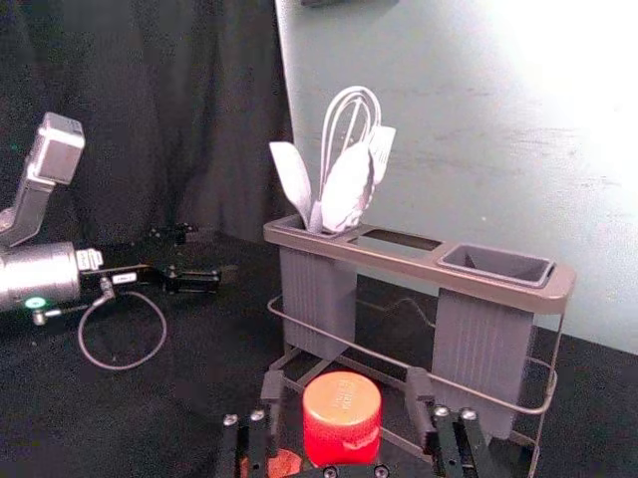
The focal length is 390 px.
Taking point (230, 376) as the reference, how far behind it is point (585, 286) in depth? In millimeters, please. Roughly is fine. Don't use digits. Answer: three hundred thirteen millimetres
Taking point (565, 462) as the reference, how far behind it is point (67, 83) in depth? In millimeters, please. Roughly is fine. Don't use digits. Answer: three hundred ninety-eight millimetres
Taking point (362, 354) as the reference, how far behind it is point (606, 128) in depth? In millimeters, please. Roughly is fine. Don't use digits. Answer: one hundred ninety-one millimetres
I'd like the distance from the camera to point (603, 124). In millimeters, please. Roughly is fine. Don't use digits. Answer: six hundred thirty-one millimetres
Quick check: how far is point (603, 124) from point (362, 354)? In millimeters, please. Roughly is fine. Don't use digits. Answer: five hundred fifty-four millimetres
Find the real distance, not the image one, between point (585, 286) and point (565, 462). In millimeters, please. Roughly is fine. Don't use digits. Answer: five hundred thirteen millimetres
